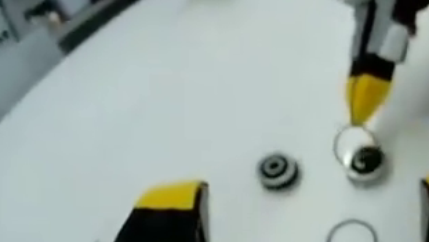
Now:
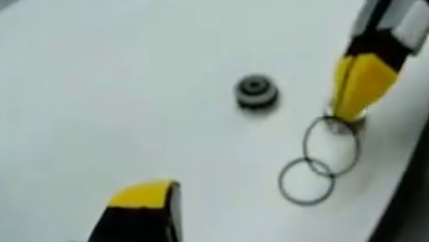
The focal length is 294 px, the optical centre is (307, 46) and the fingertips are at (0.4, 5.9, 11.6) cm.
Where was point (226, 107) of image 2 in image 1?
[254, 192]
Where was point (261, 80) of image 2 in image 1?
[278, 159]
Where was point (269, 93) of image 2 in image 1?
[289, 171]
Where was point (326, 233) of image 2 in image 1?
out of view
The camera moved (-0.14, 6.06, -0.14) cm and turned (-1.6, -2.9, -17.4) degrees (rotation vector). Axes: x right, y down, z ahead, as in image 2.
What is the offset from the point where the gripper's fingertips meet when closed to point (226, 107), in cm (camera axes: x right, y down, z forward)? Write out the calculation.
Match in image 1: (254, 192)
Lens distortion: too large to triangulate
Estimated depth ≈ 28.7 cm
Right of the camera ≈ -8.2 cm
Down from the camera ≈ 6.1 cm
From the fingertips = (right, down, depth) − fingertips = (-8.2, 6.1, 28.7) − (0.4, 5.9, 11.6) = (-8.6, 0.2, 17.1) cm
Would closing now pinch that exact spot? no
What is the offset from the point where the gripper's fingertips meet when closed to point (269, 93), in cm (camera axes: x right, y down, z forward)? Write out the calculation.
Match in image 1: (289, 171)
Lens distortion: too large to triangulate
Estimated depth ≈ 27.9 cm
Right of the camera = (x − centre x) × depth / focal length = (269 − 307) × 27.9 / 294 = -3.6 cm
Down from the camera = (y − centre y) × depth / focal length = (93 − 46) × 27.9 / 294 = 4.5 cm
From the fingertips = (right, down, depth) − fingertips = (-3.6, 4.5, 27.9) − (0.4, 5.9, 11.6) = (-4.0, -1.4, 16.3) cm
Would closing now pinch that exact spot? no
